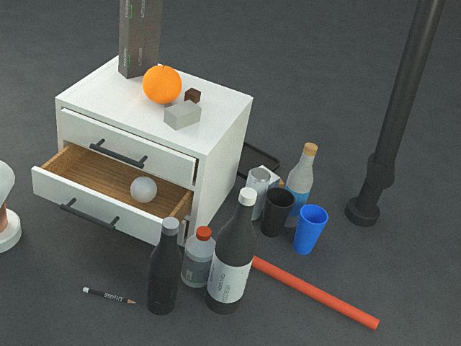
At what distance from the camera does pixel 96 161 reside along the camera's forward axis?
3.873ft

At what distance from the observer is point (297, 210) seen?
123.2cm

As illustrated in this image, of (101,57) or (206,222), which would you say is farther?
(101,57)

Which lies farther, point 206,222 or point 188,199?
point 206,222

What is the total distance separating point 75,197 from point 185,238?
0.888 feet

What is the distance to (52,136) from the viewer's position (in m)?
1.393

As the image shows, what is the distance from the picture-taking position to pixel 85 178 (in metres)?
1.130

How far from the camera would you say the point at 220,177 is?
1164 millimetres

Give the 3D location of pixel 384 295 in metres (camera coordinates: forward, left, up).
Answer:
(1.143, -0.347, -0.277)

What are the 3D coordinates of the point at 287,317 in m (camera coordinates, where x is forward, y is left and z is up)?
(1.055, -0.118, -0.301)

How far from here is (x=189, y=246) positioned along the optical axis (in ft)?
3.363

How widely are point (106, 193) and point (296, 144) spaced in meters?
0.667

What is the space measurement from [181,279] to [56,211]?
34.3cm

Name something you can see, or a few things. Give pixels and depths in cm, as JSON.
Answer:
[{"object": "bottle", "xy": [300, 182], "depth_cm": 117.8}]

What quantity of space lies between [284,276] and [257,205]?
7.72 inches

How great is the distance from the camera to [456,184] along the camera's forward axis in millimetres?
1528

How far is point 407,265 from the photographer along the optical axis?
1.230 m

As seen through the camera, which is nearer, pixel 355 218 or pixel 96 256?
pixel 96 256
